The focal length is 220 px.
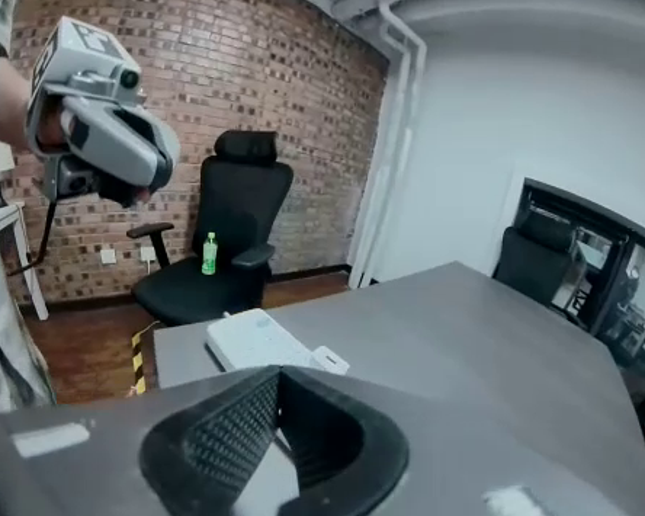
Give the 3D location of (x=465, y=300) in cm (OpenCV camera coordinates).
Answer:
(39.7, 11.3, 56.9)

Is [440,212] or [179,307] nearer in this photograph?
[179,307]

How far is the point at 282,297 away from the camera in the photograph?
5.236ft

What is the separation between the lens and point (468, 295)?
60.6 centimetres

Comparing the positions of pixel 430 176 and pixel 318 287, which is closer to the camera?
pixel 430 176

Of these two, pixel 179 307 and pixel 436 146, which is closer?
pixel 179 307

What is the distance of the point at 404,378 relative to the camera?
10.75 inches

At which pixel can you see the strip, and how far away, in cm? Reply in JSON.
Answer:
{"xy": [253, 339], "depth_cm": 23.0}

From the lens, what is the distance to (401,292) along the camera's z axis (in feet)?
1.716

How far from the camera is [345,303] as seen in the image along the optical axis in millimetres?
420

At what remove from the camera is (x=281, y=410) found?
96 mm

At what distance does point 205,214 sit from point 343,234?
140.1cm

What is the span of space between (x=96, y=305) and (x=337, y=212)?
1.945m

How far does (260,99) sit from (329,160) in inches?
27.43

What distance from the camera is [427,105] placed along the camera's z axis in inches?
57.24

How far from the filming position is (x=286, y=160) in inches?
55.45

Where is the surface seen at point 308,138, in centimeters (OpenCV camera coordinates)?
(-7.6, -84.3, 144.7)

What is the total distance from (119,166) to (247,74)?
139.1 centimetres

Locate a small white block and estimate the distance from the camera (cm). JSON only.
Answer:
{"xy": [330, 362], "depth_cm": 23.0}
